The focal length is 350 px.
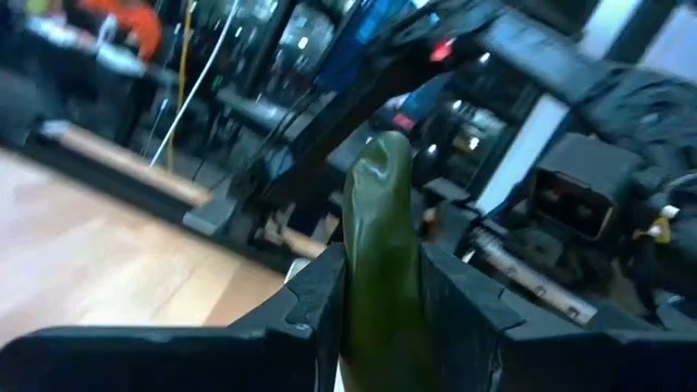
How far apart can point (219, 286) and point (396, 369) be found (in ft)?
1.354

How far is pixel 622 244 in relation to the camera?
19.7cm

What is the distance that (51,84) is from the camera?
1.491 metres

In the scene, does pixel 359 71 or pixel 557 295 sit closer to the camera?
pixel 557 295

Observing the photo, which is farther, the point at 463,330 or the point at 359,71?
the point at 359,71

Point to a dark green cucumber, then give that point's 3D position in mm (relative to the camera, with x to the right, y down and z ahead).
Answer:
[380, 250], at (8, 14, 97)

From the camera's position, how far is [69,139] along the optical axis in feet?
1.912

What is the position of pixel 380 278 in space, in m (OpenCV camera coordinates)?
(0.008, 0.021, 0.095)

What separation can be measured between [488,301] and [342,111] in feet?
1.283

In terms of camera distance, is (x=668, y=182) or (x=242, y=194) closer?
(x=668, y=182)

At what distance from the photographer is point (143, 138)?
81.28 inches

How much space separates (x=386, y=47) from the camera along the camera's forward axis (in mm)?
395

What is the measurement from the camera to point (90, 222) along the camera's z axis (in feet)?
1.453

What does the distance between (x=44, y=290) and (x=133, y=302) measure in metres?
0.075

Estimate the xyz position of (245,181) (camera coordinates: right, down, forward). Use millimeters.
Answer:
(-156, -27, 518)

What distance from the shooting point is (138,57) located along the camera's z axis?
176.0 centimetres

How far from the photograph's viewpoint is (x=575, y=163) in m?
0.199

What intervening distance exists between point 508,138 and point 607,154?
12.159ft
